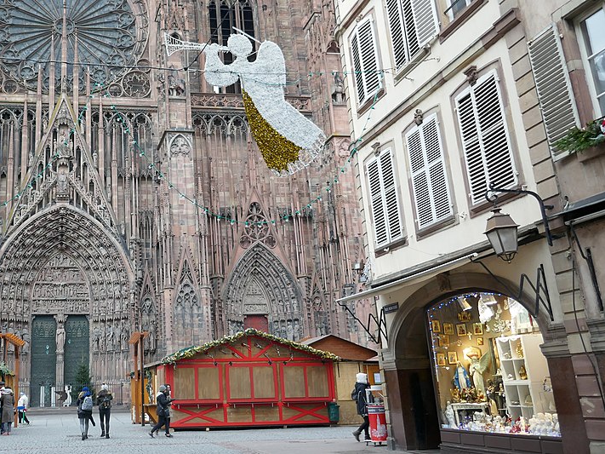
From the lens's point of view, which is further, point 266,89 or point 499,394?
point 266,89

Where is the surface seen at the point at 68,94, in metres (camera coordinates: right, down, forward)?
(-11.20, -6.35, 32.86)

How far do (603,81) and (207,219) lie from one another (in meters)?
25.0

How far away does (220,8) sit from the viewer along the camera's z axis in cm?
3667

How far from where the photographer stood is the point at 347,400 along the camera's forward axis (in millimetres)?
20488

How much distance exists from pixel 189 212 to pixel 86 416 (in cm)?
1407

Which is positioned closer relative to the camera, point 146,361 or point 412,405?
point 412,405

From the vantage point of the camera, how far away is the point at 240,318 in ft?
105

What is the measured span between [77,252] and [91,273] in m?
1.21

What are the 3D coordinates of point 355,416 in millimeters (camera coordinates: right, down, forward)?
(1577, 5648, 20632)

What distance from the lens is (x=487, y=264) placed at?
1022cm

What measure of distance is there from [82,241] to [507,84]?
1001 inches

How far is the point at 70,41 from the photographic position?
115ft

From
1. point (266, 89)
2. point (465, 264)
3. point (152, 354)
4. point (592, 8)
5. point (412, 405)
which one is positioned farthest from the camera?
point (152, 354)

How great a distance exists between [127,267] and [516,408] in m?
23.6

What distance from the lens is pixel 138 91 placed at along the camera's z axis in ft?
112

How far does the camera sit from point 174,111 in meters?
31.2

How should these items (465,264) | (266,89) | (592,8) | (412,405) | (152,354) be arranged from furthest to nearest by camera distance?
(152,354) → (266,89) → (412,405) → (465,264) → (592,8)

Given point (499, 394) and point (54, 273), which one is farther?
point (54, 273)

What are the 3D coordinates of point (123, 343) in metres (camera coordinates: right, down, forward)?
(-7.98, 5.21, 30.68)

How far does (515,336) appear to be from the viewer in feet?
33.6

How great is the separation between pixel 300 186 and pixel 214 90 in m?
6.48

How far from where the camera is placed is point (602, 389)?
8.02m
